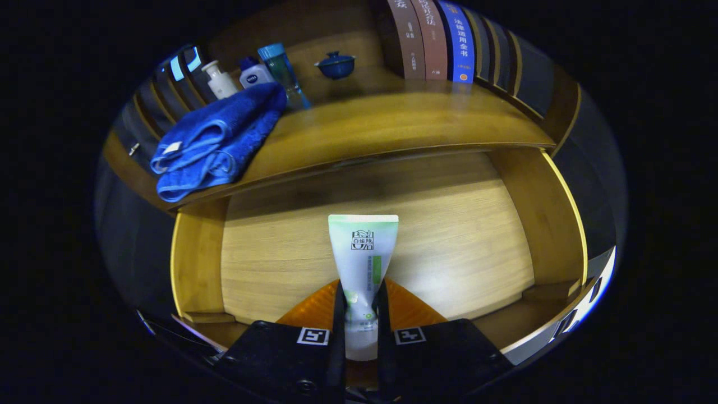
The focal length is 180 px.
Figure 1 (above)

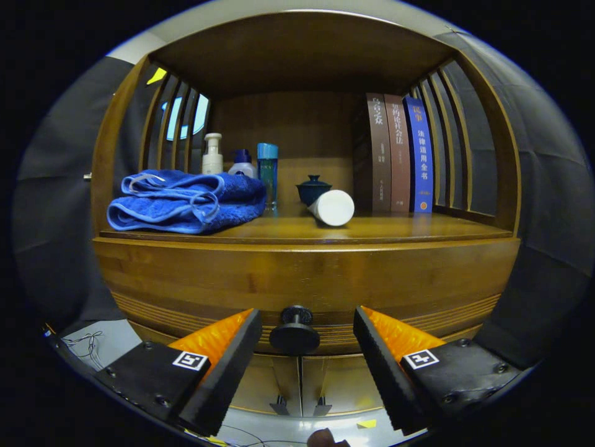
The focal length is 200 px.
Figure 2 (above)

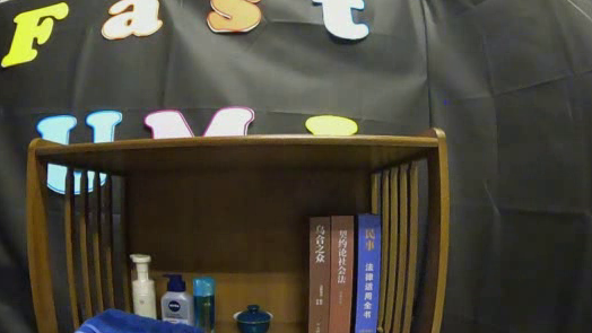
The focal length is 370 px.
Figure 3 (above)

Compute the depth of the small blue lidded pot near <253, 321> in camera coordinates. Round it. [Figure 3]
about 63 cm
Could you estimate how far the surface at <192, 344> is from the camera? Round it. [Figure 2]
about 8 cm
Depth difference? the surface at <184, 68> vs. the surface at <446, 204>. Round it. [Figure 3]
about 73 cm
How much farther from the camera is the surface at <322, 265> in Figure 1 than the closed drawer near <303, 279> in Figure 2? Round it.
6 cm
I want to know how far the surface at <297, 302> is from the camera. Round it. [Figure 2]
about 16 cm
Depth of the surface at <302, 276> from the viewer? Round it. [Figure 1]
about 21 cm
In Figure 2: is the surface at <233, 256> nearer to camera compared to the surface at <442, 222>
yep
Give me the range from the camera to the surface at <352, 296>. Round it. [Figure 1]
about 12 cm
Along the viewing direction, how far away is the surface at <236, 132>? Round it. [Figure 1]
about 13 cm
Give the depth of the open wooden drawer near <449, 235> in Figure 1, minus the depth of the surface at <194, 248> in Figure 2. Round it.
5 cm
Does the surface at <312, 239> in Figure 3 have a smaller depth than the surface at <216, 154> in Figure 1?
nope
